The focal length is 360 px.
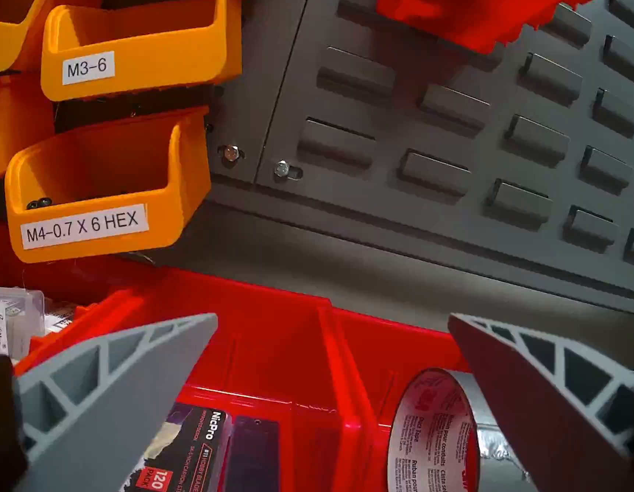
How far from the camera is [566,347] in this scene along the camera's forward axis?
2.87 inches

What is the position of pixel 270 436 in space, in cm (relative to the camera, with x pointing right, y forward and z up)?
(-2.4, 18.4, -9.9)

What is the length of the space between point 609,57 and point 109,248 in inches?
14.98

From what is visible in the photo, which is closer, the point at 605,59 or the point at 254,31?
the point at 254,31

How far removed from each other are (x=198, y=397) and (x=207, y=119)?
0.18 meters

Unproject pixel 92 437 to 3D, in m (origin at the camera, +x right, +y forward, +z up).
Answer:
(-0.043, 0.064, -0.037)

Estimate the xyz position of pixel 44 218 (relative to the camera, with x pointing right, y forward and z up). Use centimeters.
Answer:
(-12.7, 15.4, 1.1)

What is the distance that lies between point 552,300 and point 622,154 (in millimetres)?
167

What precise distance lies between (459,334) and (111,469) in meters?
0.09

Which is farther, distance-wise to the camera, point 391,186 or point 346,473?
point 391,186

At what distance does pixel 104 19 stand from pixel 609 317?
1.755 ft

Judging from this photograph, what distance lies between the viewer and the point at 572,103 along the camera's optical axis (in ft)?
0.81

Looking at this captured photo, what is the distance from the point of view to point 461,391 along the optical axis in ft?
0.47

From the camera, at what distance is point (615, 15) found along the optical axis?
0.24 metres

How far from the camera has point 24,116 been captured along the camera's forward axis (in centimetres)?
17.2

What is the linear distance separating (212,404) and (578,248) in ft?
0.97

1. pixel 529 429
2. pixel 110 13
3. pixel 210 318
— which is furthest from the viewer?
pixel 110 13

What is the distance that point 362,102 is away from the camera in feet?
0.77

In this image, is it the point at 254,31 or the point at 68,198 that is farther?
the point at 254,31

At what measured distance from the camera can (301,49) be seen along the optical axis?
0.744 ft

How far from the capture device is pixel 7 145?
163 millimetres

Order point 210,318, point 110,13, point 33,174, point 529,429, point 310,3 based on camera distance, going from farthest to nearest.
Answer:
point 310,3 > point 110,13 > point 33,174 > point 210,318 > point 529,429

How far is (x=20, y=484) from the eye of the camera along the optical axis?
0.05 m
